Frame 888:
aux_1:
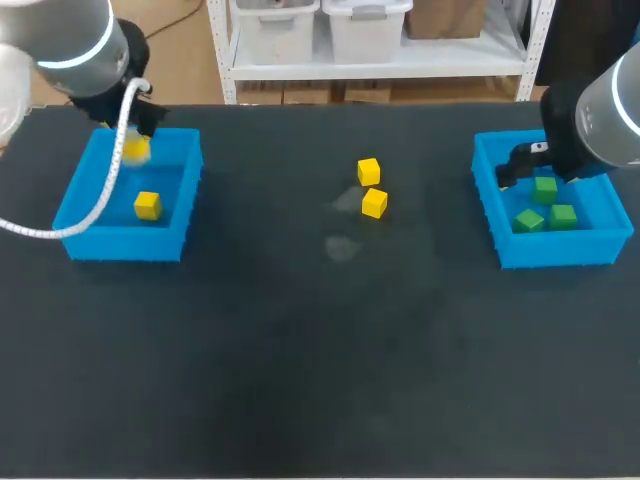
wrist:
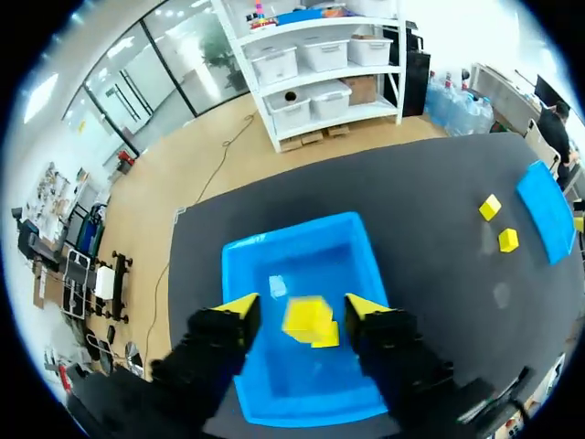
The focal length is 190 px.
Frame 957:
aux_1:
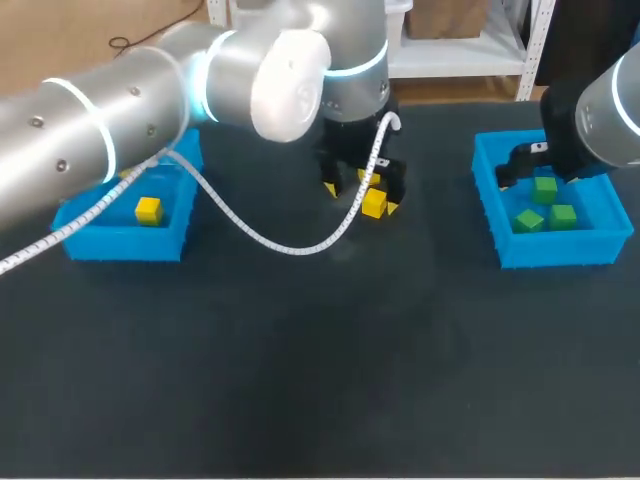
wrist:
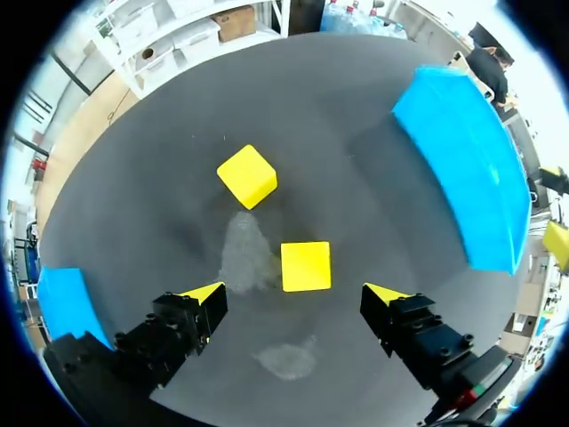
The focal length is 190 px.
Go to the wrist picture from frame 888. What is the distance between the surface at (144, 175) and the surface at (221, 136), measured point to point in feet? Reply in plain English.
Best guess: 4.4 feet.

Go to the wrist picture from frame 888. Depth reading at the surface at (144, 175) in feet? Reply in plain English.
The camera is 6.3 feet from the surface at (144, 175).

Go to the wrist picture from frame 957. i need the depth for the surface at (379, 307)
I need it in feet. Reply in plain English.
The camera is 0.3 feet from the surface at (379, 307).

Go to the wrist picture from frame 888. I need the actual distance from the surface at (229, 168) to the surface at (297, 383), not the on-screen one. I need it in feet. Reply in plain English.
Estimated: 5.2 feet.

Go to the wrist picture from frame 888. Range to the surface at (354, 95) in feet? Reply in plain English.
Roughly 4.1 feet from the viewpoint.

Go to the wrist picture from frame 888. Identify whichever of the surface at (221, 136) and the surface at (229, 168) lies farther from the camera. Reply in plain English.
I'd go with the surface at (221, 136).

